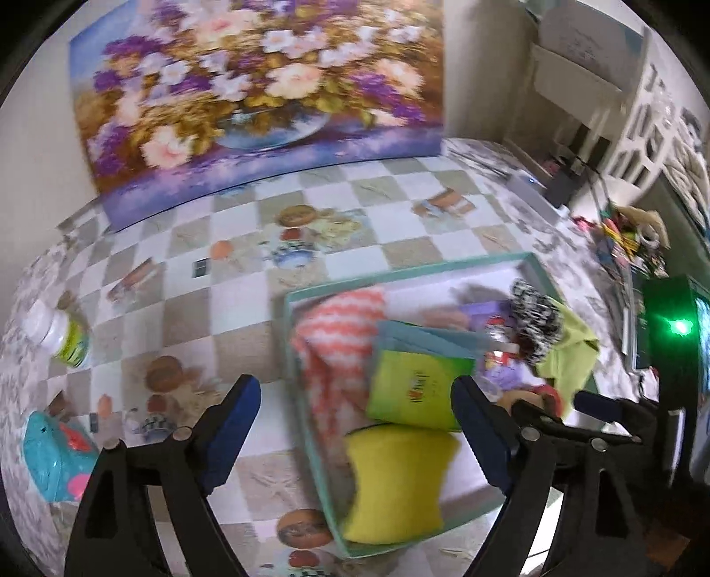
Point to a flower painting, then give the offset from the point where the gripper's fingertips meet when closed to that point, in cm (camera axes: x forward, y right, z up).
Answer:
(258,98), offset (14.6, -13.1, 31.8)

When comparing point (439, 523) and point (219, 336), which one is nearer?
point (439, 523)

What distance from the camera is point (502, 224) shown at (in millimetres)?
340

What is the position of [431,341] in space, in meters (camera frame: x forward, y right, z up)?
(0.187, 0.056, -0.026)

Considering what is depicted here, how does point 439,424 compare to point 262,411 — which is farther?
point 262,411

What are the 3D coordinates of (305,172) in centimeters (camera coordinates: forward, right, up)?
(37.4, -7.2, 20.0)

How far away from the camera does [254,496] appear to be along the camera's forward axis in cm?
17.8

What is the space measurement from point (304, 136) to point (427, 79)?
0.222 m

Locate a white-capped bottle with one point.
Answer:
(58, 333)

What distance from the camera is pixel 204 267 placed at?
28.7 centimetres

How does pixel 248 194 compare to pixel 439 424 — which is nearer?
pixel 439 424

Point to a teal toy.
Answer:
[53,453]

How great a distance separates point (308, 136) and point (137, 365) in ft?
1.232

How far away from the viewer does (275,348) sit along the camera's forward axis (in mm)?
245

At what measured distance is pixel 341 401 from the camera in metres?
0.190

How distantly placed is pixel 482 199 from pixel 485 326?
244mm

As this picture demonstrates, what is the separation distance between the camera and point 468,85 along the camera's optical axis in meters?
0.381

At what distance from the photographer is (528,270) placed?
11.39 inches

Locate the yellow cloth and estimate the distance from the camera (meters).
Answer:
[395, 480], 0.145 meters

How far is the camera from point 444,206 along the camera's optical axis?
1.136 feet

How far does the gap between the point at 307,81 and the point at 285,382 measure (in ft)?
1.253
